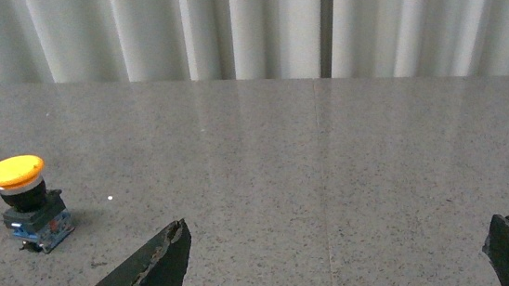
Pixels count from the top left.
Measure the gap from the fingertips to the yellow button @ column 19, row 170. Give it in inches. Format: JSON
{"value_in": 11.6}
